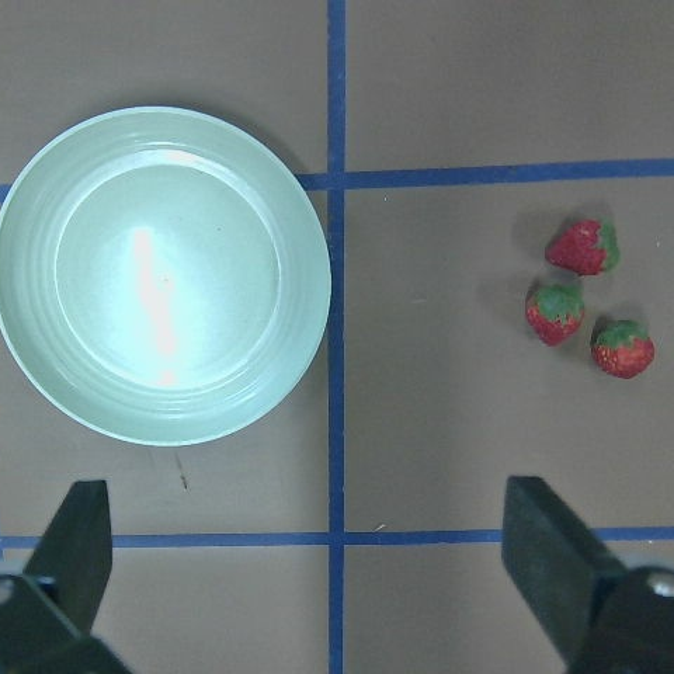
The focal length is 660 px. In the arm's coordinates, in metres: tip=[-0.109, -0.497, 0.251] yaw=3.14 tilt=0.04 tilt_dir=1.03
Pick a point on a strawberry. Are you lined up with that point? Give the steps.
Strawberry: pixel (622, 350)
Spot straight below the gripper: (296, 304)
Gap right in the image ≈ 0.186 m
Gap up in the image ≈ -0.028 m
Image right, in the arm's axes = (cos(yaw), sin(yaw)) = (cos(3.14), sin(3.14)) = (-1.000, 0.002)
Image up, in the arm's axes = (-sin(yaw), cos(yaw)) = (-0.002, -1.000)
Move = gap right · image right + gap up · image up = 0.186 · (-1.000, 0.002) + (-0.028) · (-0.002, -1.000) = (-0.186, 0.028) m
New position = tip + move = (-0.109, -0.497) + (-0.186, 0.028) = (-0.295, -0.469) m
Length of the move = √((-0.186)² + 0.028²) = 0.188 m
Lined up (within 0.02 m)? 0.188 ≥ 0.02, so no
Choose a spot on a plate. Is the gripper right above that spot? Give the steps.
Plate: pixel (160, 273)
Spot straight below the gripper: (296, 304)
Gap right in the image ≈ -0.080 m
Gap up in the image ≈ 0.019 m
Image right, in the arm's axes = (cos(yaw), sin(yaw)) = (cos(3.14), sin(3.14)) = (-1.000, 0.002)
Image up, in the arm's axes = (-sin(yaw), cos(yaw)) = (-0.002, -1.000)
Move = gap right · image right + gap up · image up = -0.080 · (-1.000, 0.002) + 0.019 · (-0.002, -1.000) = (0.080, -0.019) m
New position = tip + move = (-0.109, -0.497) + (0.080, -0.019) = (-0.029, -0.516) m
Length of the move = √(0.080² + (-0.019)²) = 0.082 m
Lined up (within 0.02 m)? 0.082 ≥ 0.02, so no
